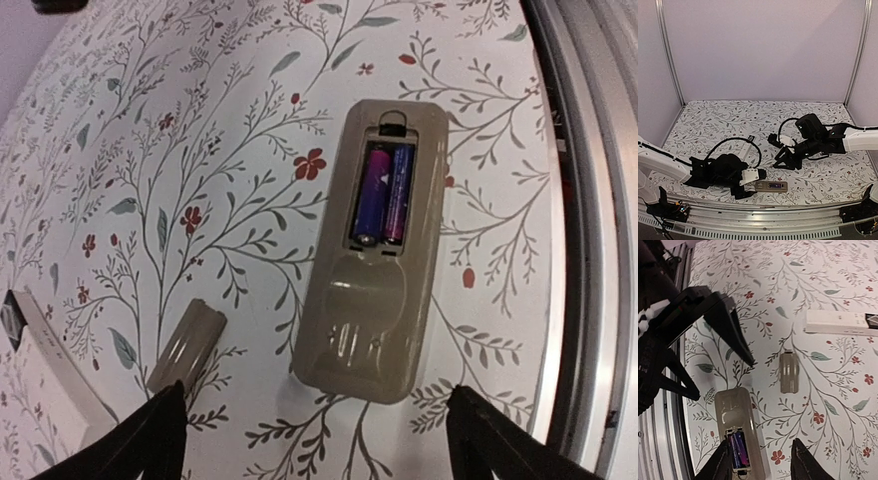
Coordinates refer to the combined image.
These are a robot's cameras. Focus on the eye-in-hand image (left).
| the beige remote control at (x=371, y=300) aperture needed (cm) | 5 |
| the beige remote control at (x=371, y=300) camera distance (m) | 0.12 |
